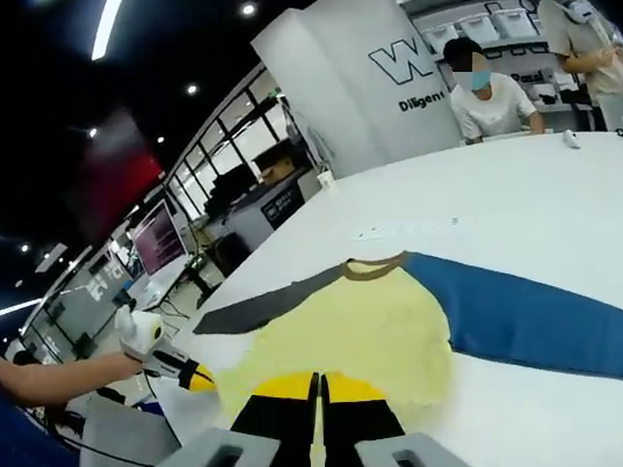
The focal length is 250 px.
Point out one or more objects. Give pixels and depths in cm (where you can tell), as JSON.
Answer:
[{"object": "small white strip", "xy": [406, 228], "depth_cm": 50.9}, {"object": "blue sleeve", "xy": [541, 325]}, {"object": "table", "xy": [552, 191]}]

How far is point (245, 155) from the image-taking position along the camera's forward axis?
409.5 cm

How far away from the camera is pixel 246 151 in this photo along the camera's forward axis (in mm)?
4047

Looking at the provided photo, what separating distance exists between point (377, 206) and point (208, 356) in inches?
23.54

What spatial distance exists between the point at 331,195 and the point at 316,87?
6.809ft

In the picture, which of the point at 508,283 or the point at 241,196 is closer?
the point at 508,283

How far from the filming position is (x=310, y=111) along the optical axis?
2.65 meters

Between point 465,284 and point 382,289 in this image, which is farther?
point 382,289

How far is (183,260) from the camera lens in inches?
31.44

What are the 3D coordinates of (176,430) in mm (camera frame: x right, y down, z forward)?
(-249, 351, 284)

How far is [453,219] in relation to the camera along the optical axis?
44.4cm

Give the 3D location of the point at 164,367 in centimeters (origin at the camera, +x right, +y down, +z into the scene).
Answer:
(-23.7, 20.8, 29.4)

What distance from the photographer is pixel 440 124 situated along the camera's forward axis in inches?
84.71

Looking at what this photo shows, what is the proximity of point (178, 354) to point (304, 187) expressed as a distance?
7.834 feet

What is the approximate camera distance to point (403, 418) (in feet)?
0.60

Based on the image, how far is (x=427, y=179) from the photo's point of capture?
2.287 feet

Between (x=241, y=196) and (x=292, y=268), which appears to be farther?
(x=241, y=196)

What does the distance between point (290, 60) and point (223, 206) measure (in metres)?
1.99
